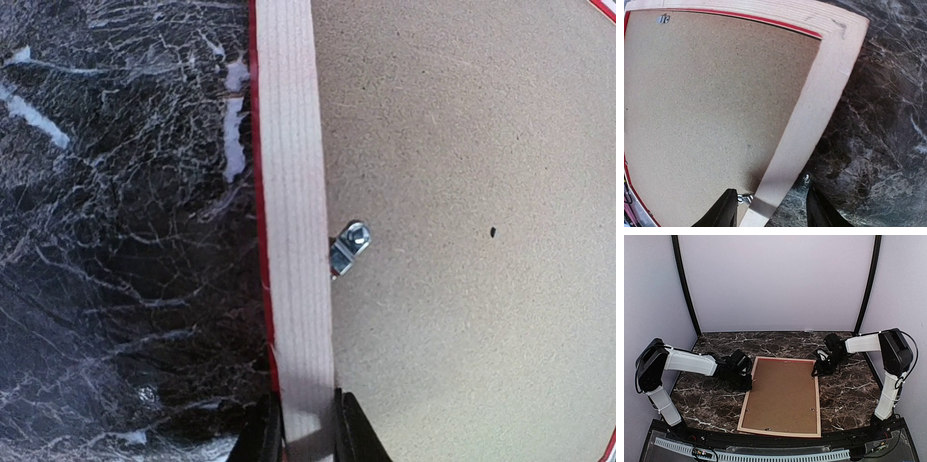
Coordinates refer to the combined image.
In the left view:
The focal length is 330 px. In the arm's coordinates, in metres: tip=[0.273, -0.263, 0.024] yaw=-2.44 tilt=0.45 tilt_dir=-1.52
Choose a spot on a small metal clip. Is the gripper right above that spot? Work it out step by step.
Small metal clip: pixel (348, 245)
Going straight down, the gripper lands at: (304, 401)
Error right in the picture ≈ 0.014 m
Error up in the picture ≈ 0.050 m
Picture right, in the arm's axes = (cos(yaw), sin(yaw)) = (cos(-2.44), sin(-2.44)) = (-0.764, -0.645)
Picture up, in the arm's axes = (-sin(yaw), cos(yaw)) = (0.645, -0.764)
Move = error right × picture right + error up × picture up = 0.014 × (-0.764, -0.645) + 0.050 × (0.645, -0.764) = (0.022, -0.047) m
New position = tip + move = (0.273, -0.263) + (0.022, -0.047) = (0.295, -0.310) m
Distance to move = √(0.022² + (-0.047)²) = 0.052 m
Lined up (within 0.02 m)? 0.052 ≥ 0.02, so no
